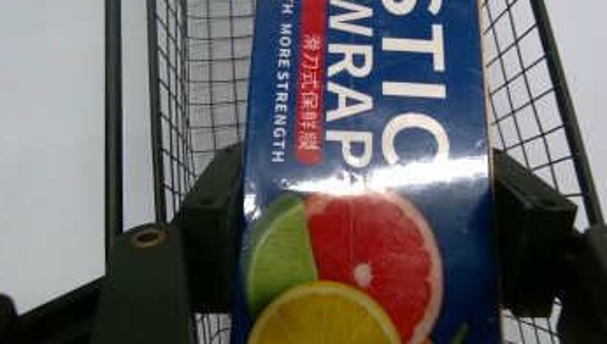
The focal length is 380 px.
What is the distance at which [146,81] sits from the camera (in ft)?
0.748

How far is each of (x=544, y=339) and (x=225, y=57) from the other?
0.241 meters

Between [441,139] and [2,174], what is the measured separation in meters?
0.248

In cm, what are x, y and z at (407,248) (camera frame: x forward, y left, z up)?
(7.4, -2.1, -1.5)

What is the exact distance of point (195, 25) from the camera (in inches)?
9.34

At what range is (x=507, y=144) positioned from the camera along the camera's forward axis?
0.220 metres

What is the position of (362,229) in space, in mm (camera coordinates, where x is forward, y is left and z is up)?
(75, -12, -11)

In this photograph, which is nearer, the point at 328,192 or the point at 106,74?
the point at 328,192

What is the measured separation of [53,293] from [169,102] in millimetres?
121

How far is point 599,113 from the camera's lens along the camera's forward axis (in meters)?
0.220

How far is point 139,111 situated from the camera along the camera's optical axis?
22.5cm

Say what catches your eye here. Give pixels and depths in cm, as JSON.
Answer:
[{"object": "plastic wrap box", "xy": [367, 171], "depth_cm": 7.8}]

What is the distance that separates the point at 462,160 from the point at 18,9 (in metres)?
0.285

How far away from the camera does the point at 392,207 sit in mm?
76

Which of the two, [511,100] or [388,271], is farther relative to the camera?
[511,100]

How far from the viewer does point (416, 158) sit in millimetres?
78

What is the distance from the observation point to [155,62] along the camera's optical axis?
0.141 meters

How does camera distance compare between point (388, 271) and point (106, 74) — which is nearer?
point (388, 271)
